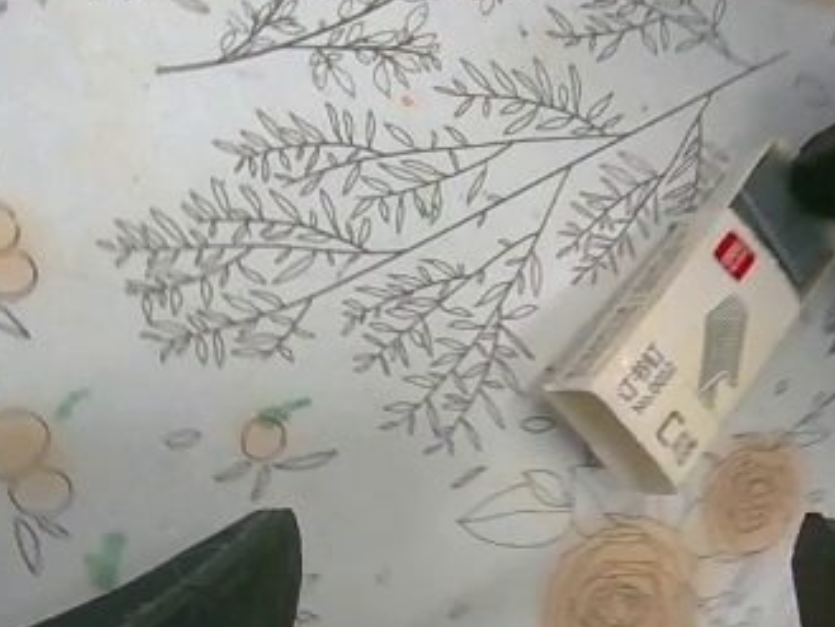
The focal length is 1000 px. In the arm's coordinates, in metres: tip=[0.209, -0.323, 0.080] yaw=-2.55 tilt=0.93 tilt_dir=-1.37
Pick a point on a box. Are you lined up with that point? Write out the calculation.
Box: pixel (676, 346)
Spot straight below the gripper: (415, 497)
Error right in the image ≈ 0.046 m
Error up in the image ≈ 0.031 m
Image right, in the arm's axes = (cos(yaw), sin(yaw)) = (cos(-2.55), sin(-2.55)) = (-0.830, -0.558)
Image up, in the arm's axes = (-sin(yaw), cos(yaw)) = (0.558, -0.830)
Move = error right × image right + error up × image up = 0.046 × (-0.830, -0.558) + 0.031 × (0.558, -0.830) = (-0.021, -0.051) m
New position = tip + move = (0.209, -0.323) + (-0.021, -0.051) = (0.188, -0.374) m
Length of the move = √((-0.021)² + (-0.051)²) = 0.055 m
Lined up (within 0.02 m)? 0.055 ≥ 0.02, so no
